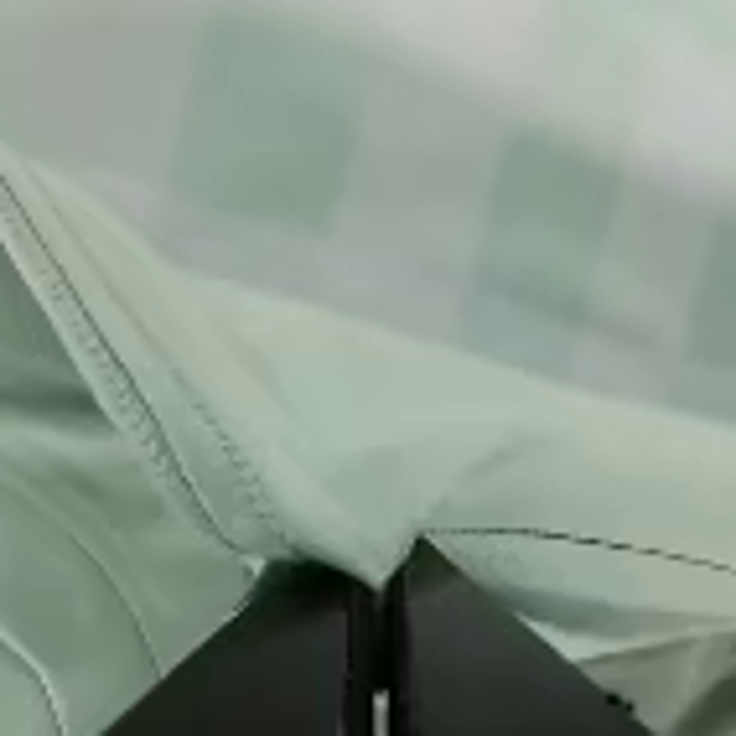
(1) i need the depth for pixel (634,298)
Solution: About 32.0 cm.
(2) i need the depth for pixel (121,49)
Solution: About 23.3 cm.
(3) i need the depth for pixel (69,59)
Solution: About 22.8 cm.
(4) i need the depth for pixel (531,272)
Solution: About 29.8 cm.
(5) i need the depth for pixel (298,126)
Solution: About 25.6 cm.
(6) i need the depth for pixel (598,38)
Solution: About 29.8 cm.
